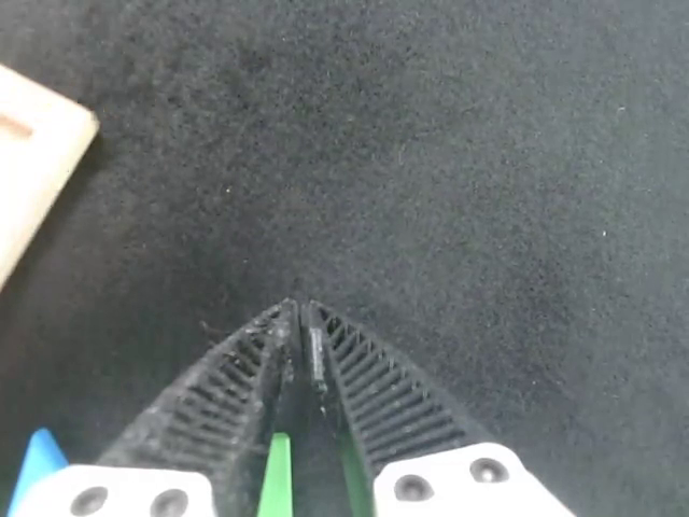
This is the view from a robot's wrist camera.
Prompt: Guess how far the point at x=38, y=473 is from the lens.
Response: 117 mm

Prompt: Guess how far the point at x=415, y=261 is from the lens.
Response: 157 mm

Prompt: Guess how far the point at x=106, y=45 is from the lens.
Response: 143 mm

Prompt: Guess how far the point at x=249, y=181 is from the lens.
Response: 148 mm

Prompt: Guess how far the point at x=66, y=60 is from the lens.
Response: 139 mm

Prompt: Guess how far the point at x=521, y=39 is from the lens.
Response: 181 mm

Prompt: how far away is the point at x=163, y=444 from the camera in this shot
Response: 84 mm

